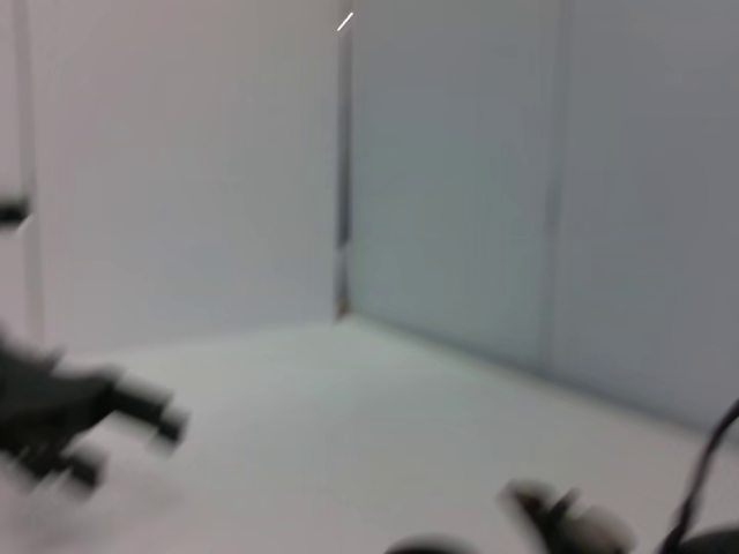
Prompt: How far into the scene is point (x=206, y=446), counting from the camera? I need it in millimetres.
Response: 598 millimetres

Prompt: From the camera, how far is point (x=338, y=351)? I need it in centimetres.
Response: 91.3 centimetres

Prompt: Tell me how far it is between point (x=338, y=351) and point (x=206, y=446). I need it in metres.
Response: 0.332 metres

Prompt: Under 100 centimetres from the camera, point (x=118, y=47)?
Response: Yes

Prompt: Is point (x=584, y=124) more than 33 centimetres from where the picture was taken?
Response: Yes

